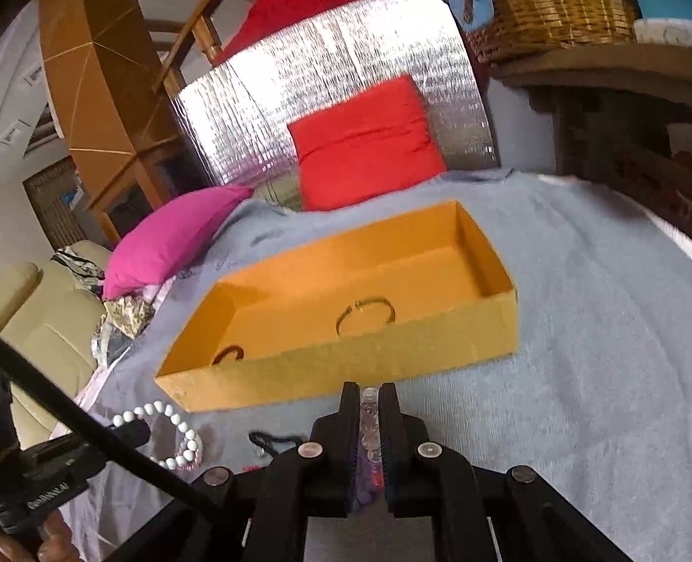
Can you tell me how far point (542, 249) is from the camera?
293mm

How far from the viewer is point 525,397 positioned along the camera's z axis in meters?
0.179

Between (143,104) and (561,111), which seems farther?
(143,104)

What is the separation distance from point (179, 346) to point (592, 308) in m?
0.451

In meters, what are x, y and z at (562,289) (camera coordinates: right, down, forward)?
(0.206, 0.003, 0.238)

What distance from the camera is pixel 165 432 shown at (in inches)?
11.61

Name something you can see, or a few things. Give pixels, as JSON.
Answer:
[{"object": "black cord bracelet", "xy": [273, 440]}]

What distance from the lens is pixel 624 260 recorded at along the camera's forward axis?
22.6 cm

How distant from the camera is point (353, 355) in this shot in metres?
0.220

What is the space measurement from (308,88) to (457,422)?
978 millimetres

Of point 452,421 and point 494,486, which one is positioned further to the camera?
point 452,421

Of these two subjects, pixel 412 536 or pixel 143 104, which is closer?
pixel 412 536

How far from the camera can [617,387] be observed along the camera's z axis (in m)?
0.142

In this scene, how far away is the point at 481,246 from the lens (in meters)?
0.269

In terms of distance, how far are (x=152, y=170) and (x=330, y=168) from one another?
63.7 centimetres

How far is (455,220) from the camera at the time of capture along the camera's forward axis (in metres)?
0.354

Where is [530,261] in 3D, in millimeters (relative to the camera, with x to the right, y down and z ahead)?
(198, -25, 287)

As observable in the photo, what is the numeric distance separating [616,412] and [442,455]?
174 millimetres
